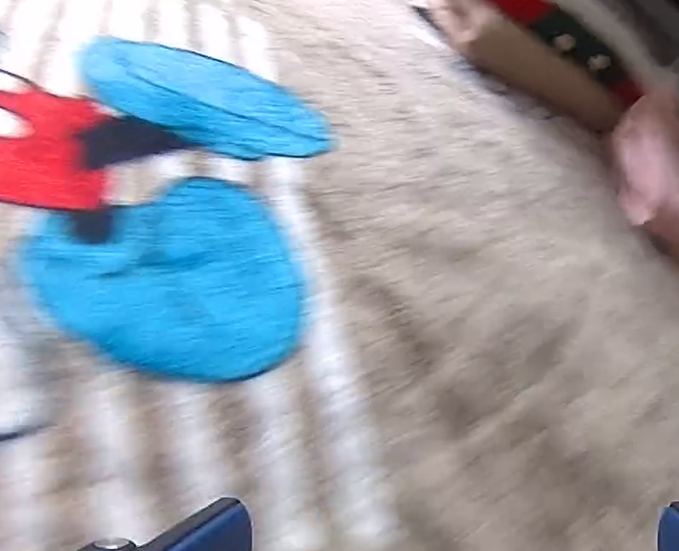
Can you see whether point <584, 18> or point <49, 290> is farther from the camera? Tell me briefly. Point <584, 18>, by depth.
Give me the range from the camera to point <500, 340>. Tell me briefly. 0.243 metres.
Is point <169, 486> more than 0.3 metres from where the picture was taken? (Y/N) N
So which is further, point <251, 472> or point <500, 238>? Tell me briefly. Point <500, 238> is deeper.
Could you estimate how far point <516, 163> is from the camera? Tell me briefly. Close to 0.368 metres.
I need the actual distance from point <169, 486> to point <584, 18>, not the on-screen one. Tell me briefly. They're about 0.459 metres apart.
